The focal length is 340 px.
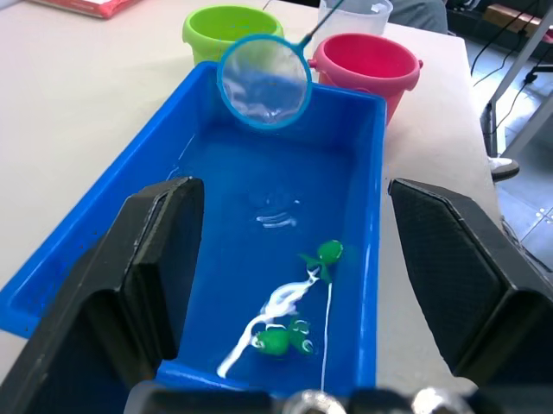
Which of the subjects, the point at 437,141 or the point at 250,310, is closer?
the point at 250,310

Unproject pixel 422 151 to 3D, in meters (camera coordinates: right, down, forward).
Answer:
(0.176, -0.067, 0.406)

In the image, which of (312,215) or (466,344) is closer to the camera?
(466,344)

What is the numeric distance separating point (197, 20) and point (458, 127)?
0.351m

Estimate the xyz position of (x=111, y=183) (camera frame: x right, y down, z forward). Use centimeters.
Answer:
(-11.1, -1.6, 22.7)

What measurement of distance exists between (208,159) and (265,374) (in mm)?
206

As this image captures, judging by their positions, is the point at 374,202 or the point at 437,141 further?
the point at 437,141

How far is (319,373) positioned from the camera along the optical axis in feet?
0.697

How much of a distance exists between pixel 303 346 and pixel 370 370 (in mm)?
66

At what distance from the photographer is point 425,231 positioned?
79 millimetres

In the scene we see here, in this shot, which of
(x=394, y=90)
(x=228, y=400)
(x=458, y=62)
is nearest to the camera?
(x=228, y=400)

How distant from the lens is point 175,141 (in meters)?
0.303

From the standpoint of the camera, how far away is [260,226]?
11.31 inches

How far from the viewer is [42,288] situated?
0.616 ft

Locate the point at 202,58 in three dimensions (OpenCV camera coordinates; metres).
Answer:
(-0.068, -0.136, 0.309)

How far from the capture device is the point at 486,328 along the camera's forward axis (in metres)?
0.061

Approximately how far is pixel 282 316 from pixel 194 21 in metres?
0.299

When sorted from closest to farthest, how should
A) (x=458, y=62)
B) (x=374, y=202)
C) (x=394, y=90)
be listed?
(x=374, y=202), (x=394, y=90), (x=458, y=62)

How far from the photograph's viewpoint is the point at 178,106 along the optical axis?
0.939ft

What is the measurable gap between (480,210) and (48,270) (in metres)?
0.212

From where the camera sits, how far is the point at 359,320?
0.180 metres

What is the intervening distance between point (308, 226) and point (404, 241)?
19.9cm

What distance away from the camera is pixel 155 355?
0.067 meters
